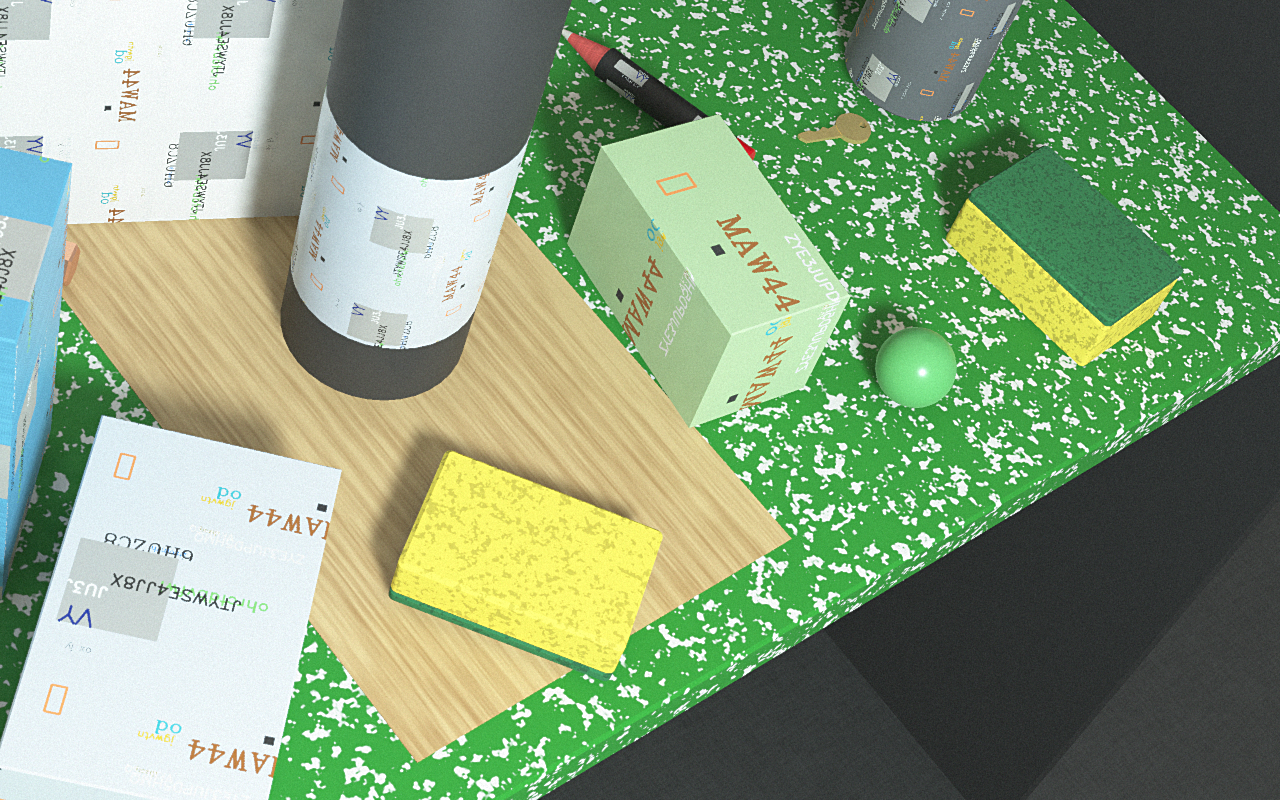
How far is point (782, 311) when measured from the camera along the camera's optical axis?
1.051 m

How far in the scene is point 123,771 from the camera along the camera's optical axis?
2.783 feet

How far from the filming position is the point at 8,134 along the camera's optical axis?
39.85 inches

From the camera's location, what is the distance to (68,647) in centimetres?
87.2

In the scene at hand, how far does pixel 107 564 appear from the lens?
89.8 centimetres

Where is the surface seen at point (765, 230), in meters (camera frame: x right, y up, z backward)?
(0.059, 0.080, -1.078)

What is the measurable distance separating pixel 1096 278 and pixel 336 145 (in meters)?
0.421

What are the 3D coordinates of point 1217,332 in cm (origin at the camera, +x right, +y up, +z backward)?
(30.9, 3.6, -122.2)

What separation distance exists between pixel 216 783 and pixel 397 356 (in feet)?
0.805

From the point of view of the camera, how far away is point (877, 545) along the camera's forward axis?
108.0 centimetres

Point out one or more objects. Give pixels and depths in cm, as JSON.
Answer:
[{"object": "sponge", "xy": [526, 565], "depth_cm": 98.8}, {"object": "key", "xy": [841, 130], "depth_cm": 123.7}]

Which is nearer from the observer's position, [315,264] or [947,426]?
[315,264]

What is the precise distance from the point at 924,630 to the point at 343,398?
965 millimetres

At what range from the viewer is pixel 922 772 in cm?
197.5

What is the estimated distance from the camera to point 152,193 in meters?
1.069

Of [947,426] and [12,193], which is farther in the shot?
[947,426]

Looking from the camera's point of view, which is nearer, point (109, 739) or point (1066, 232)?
point (109, 739)

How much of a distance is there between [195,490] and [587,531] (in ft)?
0.582
